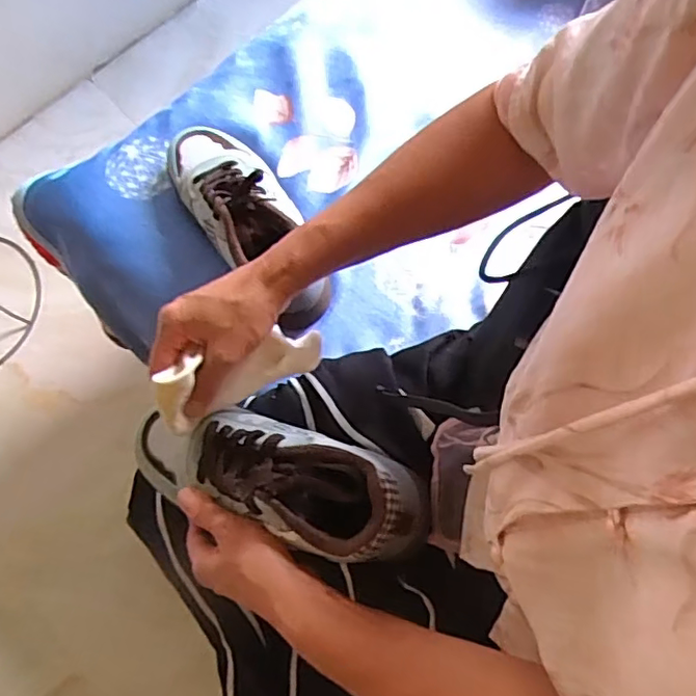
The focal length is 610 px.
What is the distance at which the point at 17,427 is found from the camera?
4.027ft

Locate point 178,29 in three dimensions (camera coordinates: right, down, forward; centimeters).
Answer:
(-44.9, -84.2, 161.4)

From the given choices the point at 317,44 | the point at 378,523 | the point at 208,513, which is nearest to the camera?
the point at 378,523

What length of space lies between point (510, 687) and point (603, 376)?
0.201m

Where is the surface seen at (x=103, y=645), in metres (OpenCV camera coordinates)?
(-0.445, 0.541, 1.109)

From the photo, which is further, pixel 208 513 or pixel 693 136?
pixel 208 513

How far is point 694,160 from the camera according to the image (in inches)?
9.25

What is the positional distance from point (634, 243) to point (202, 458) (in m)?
0.368

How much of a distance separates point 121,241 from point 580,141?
1.729ft

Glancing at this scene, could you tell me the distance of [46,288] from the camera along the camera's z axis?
1.321m

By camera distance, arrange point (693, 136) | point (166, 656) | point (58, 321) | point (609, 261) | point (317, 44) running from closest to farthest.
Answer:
point (693, 136) < point (609, 261) < point (317, 44) < point (166, 656) < point (58, 321)

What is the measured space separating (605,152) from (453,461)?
0.801 ft

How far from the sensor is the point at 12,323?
1.283 meters

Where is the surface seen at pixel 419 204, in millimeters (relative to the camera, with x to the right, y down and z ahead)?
(51, -103, 439)

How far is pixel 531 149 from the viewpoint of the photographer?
0.398 meters

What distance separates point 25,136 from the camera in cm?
143.3

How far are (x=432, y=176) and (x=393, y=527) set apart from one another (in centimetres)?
24.6

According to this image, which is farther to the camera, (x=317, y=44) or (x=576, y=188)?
(x=317, y=44)

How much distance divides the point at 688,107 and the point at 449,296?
43.4cm

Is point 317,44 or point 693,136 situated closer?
point 693,136

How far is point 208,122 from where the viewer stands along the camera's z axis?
72.5 centimetres

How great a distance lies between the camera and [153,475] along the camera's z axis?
526 millimetres

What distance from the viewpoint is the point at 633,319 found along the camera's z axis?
0.257 metres
